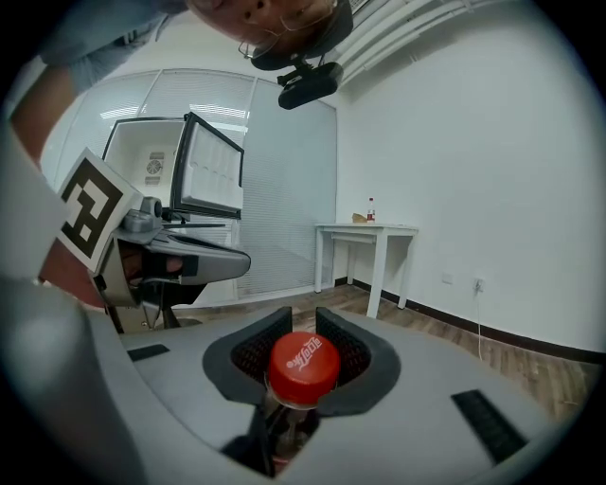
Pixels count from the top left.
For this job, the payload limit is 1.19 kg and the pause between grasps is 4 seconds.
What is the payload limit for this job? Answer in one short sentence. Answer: The payload limit is 1.19 kg.
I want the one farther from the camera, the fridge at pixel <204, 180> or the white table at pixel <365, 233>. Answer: The white table.
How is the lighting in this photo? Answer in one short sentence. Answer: The room is evenly and fairly brightly lit.
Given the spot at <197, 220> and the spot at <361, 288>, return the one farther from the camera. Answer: The spot at <361, 288>.
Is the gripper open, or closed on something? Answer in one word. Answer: Closed
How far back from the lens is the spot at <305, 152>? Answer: Approx. 1.37 m.
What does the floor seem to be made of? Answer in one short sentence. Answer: The floor seems to be made of wood or wood-look planks.
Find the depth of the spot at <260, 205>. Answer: Approx. 1.23 m.
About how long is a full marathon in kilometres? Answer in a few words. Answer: About 42.2 kilometres
